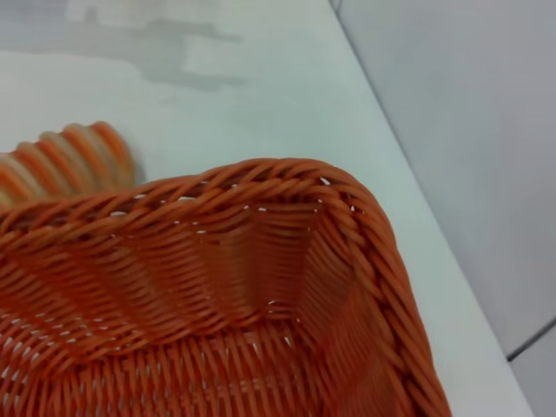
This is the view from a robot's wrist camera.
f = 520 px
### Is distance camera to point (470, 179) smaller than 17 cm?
no

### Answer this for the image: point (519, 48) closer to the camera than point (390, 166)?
yes

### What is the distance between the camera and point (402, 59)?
about 42.4 cm

